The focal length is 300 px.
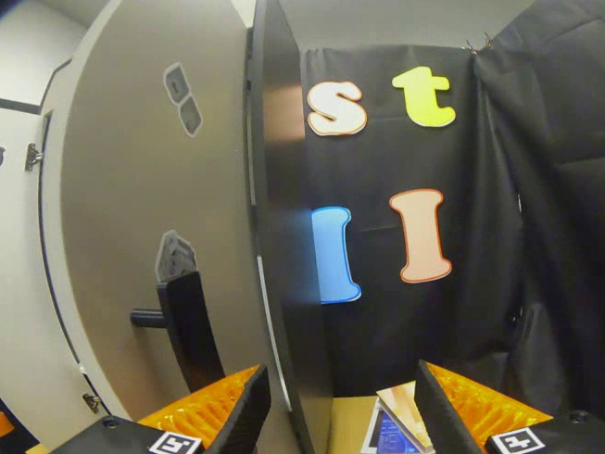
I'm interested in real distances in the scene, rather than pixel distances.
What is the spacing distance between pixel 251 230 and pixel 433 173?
2.285 ft

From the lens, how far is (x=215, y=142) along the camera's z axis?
0.833 feet

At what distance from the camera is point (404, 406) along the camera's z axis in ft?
1.776

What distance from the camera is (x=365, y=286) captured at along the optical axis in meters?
0.802

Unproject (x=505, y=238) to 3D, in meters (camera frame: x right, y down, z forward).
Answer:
(0.606, 0.030, 0.736)

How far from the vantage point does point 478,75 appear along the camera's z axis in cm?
81.1

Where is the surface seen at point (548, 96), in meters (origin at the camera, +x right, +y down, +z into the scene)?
(0.583, -0.387, 0.466)

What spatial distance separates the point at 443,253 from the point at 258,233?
663 millimetres

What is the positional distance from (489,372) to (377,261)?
584 millimetres

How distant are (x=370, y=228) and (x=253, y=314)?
581mm

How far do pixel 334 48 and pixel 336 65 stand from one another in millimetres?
113

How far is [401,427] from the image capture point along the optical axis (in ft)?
1.602

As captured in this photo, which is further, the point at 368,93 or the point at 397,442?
the point at 368,93

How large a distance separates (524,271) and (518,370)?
0.372m

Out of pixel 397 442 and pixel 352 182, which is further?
pixel 352 182

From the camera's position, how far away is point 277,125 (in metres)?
0.394

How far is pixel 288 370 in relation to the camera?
33.2 centimetres

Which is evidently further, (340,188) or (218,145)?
(340,188)

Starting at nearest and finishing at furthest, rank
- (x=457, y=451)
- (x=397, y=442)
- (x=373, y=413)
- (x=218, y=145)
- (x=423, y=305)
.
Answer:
(x=457, y=451) < (x=218, y=145) < (x=397, y=442) < (x=373, y=413) < (x=423, y=305)

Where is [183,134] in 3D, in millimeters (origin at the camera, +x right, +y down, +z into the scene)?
(-91, -79, 201)

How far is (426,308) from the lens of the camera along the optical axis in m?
0.789

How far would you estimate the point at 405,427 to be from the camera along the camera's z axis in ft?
1.532

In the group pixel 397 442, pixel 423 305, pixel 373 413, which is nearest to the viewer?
pixel 397 442
